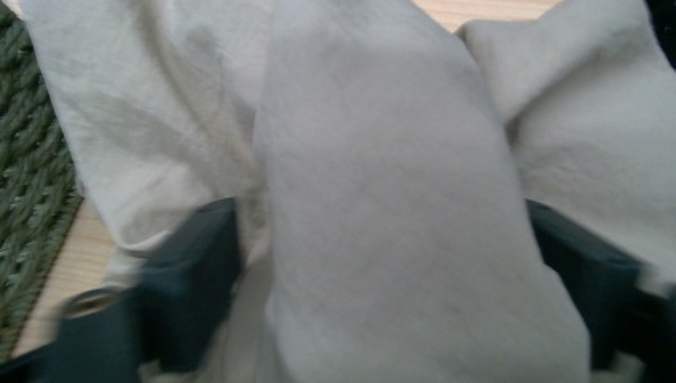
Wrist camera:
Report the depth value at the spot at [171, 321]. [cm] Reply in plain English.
In camera coordinates, the spot at [171, 321] has a depth of 6.3 cm.
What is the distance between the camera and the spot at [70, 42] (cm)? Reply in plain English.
The spot at [70, 42] lies at roughly 8.2 cm from the camera.
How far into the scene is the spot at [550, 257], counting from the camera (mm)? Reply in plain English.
Along the camera's viewing axis, the spot at [550, 257] is 74 mm out.
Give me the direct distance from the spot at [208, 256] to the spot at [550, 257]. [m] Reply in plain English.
The distance from the spot at [208, 256] to the spot at [550, 257] is 0.073 m.
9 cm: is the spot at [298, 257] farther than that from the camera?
No
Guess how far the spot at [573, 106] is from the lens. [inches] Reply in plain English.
In camera coordinates, the spot at [573, 106] has a depth of 3.7 in.
